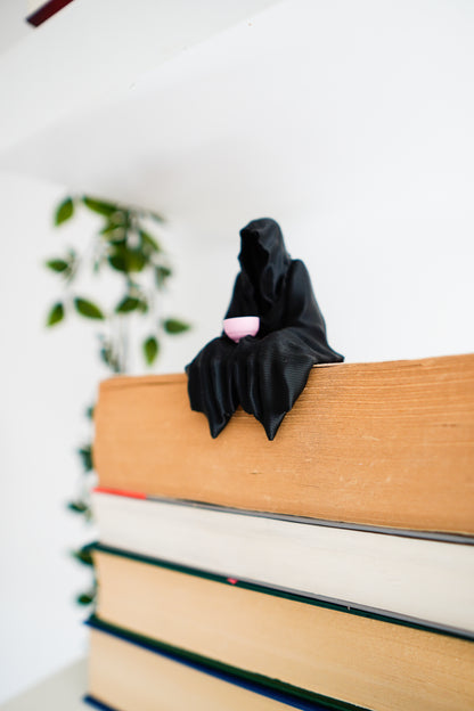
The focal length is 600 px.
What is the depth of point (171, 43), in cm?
30.7
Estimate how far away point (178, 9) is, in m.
0.307
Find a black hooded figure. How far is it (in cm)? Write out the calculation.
Location: (275, 341)
Endpoints: (213, 436), (277, 225)
Size in pixels = √((277 − 213)² + (436 − 225)²) = 220 px
Real size ≈ 11.3 cm
Depth = focal length × real size ÷ size in pixels = 600 × 11.3 ÷ 220 = 30.8 cm
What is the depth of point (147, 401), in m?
0.352
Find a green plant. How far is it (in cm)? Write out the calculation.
Location: (124, 312)
Endpoints: (87, 603), (121, 206)
Size in pixels = √((121 − 87)² + (603 − 206)²) = 398 px
Real size ≈ 35.3 cm
Depth = focal length × real size ÷ size in pixels = 600 × 35.3 ÷ 398 = 53.2 cm
